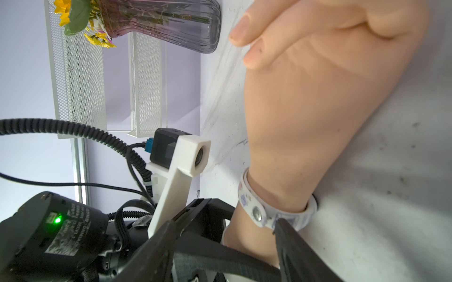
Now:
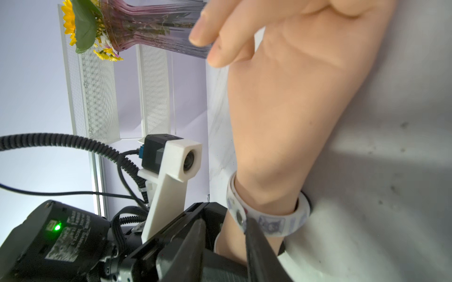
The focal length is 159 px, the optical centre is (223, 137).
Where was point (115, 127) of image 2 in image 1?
[102, 117]
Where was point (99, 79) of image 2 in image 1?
[86, 65]
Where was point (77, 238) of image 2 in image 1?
[78, 231]
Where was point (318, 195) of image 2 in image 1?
[323, 193]
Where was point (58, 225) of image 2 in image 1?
[59, 217]
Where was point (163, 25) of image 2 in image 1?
[162, 14]
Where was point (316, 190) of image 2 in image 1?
[322, 187]
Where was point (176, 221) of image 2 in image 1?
[179, 216]
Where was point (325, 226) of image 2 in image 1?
[329, 220]
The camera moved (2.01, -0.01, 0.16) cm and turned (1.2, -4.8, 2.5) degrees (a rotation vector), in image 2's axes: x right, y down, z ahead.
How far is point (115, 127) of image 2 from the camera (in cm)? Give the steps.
Same point in image 1: (102, 117)
Lens distortion: small
Without the rotation = (102, 117) rotated by (-1.2, 4.8, -2.5) degrees = (121, 126)
Parallax in x = 121 - 115 = 6 px, too small to triangulate
Depth: about 54.1 cm
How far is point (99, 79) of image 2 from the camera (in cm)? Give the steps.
Same point in image 1: (86, 65)
Lens distortion: small
Without the rotation = (86, 65) rotated by (-1.2, 4.8, -2.5) degrees = (106, 79)
Parallax in x = 106 - 99 = 7 px, too small to triangulate
Depth: about 51.5 cm
